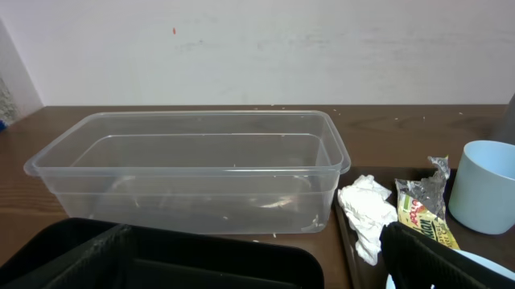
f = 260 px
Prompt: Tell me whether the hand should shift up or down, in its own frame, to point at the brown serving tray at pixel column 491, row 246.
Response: down

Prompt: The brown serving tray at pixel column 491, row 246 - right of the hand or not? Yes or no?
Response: yes

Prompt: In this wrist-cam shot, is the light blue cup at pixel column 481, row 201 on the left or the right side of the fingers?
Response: right

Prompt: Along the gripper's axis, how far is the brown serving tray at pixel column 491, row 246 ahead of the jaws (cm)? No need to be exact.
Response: 13cm

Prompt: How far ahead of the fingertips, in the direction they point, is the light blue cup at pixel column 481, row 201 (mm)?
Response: 143mm

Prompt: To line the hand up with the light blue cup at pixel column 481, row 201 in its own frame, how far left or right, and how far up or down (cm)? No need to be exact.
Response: right by 23cm / down by 10cm

